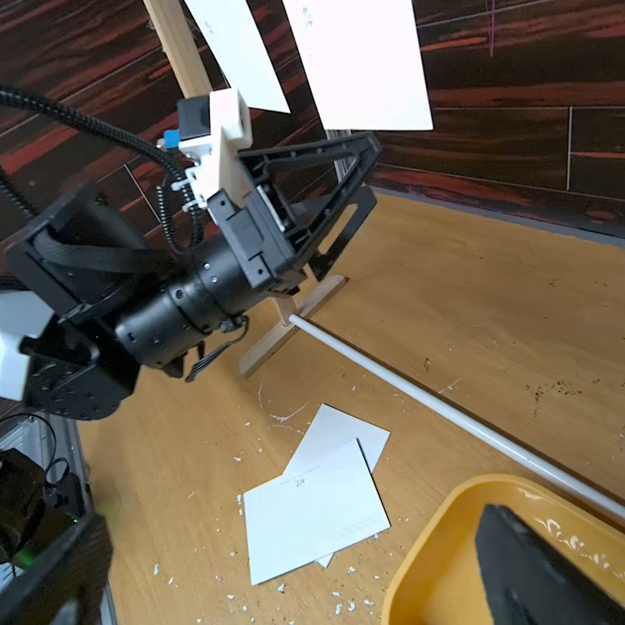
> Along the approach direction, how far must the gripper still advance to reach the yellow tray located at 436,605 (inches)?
4.5 in.
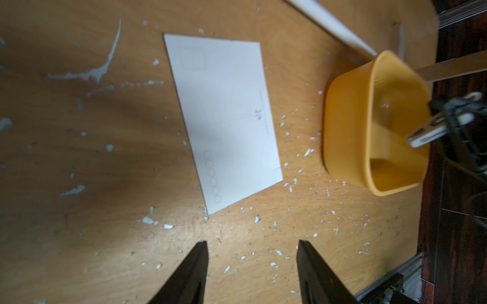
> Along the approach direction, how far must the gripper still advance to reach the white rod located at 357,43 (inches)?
8.7 in.
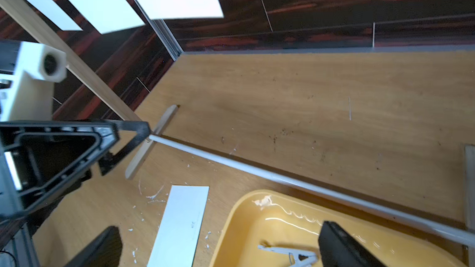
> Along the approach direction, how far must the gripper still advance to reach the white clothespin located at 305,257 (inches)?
4.2 in.
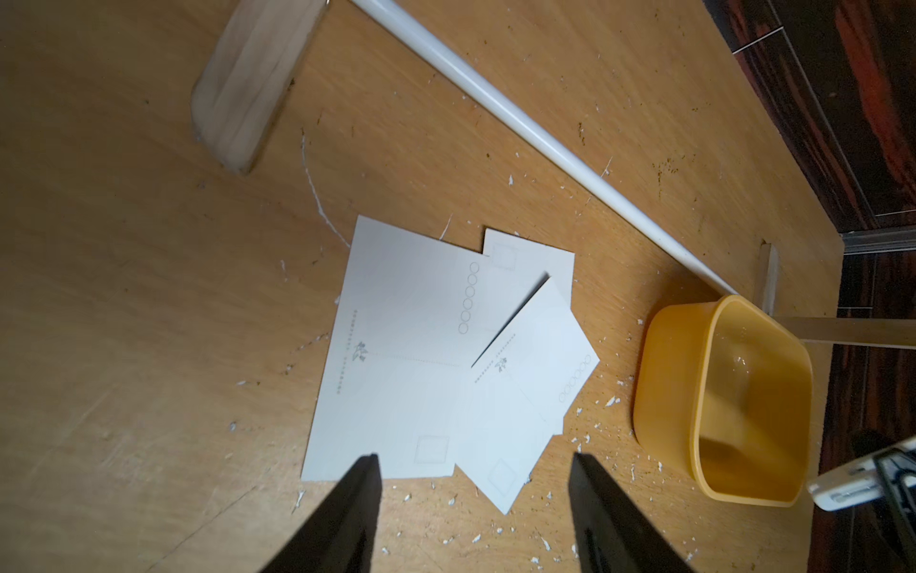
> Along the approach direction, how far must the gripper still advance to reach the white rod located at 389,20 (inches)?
6.9 in.
